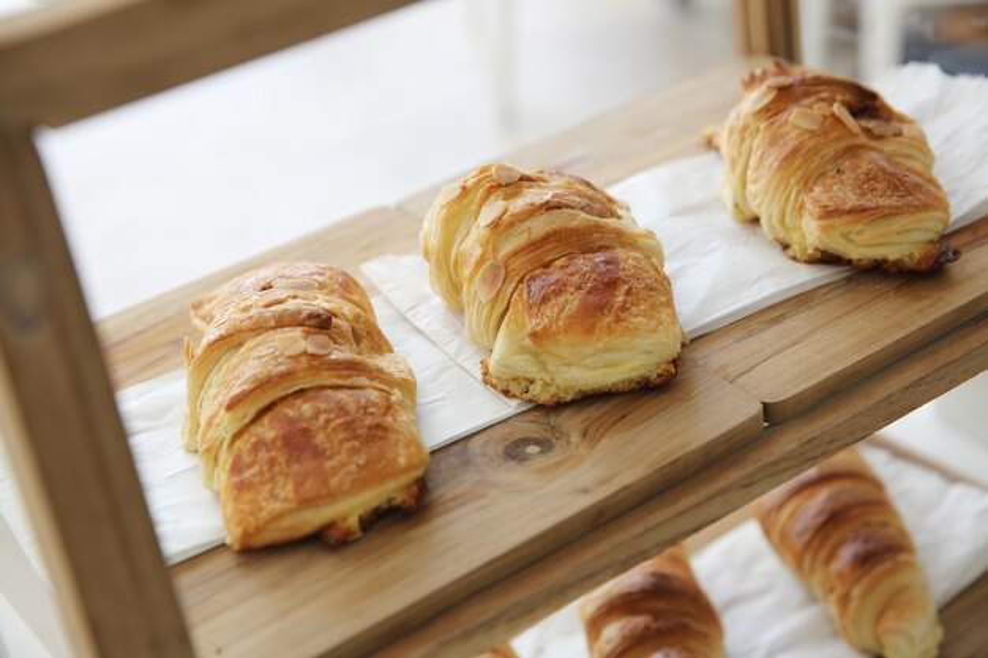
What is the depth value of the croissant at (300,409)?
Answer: Estimated at 70.7 cm.
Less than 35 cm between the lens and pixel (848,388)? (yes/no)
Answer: no
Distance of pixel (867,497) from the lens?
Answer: Somewhere near 97.5 cm.
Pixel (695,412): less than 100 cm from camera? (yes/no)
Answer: yes
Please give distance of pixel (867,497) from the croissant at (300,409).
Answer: Best guess: 39.8 cm.
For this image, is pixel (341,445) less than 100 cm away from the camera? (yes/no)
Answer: yes
